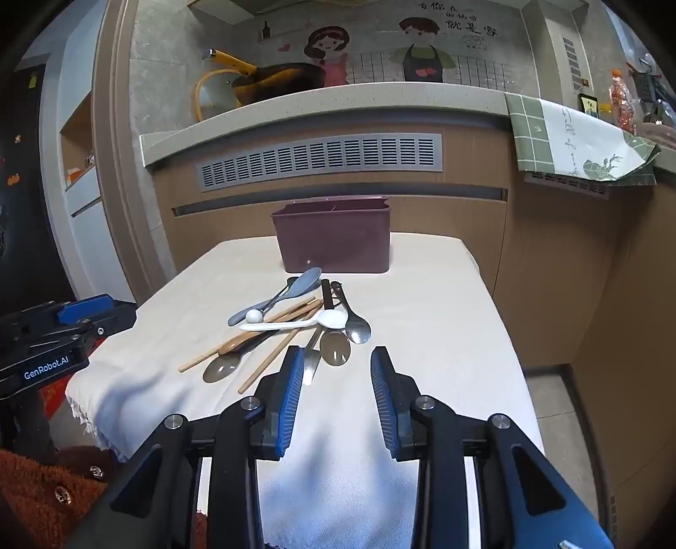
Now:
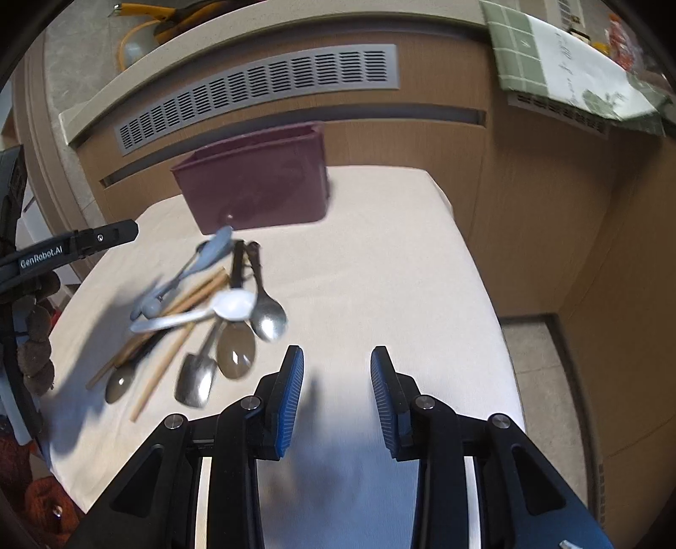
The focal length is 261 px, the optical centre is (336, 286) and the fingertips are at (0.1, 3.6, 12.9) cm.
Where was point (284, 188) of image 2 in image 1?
[361, 245]
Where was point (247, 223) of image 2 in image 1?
[329, 267]
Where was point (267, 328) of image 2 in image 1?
[357, 336]
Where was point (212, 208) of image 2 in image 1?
[299, 252]
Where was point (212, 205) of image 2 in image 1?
[301, 250]
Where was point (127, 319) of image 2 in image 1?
[225, 324]
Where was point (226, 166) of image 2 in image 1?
[321, 222]
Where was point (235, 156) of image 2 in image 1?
[326, 215]
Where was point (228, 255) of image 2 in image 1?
[317, 288]
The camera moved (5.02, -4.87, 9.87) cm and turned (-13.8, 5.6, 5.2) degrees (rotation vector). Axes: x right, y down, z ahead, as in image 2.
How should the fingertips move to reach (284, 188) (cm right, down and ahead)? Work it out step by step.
Same point in image 1: (361, 245)
Lens distortion: too large to triangulate
Depth: about 26.6 cm
Right of the camera: about -5.6 cm
Down from the camera: about -10.8 cm
Offset = (right, down, depth) - fingertips = (-5.6, -10.8, 26.6) - (0.1, 3.6, 12.9) = (-5.7, -14.4, 13.7) cm
Would the fingertips close on that exact spot? no
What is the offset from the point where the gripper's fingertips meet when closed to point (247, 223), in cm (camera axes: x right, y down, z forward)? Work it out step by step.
Same point in image 1: (329, 267)
Lens distortion: too large to triangulate
Depth: about 30.1 cm
Right of the camera: about -11.0 cm
Down from the camera: about -7.8 cm
Offset = (right, down, depth) - fingertips = (-11.0, -7.8, 30.1) - (0.1, 3.6, 12.9) = (-11.1, -11.4, 17.2) cm
Would the fingertips close on that exact spot? no
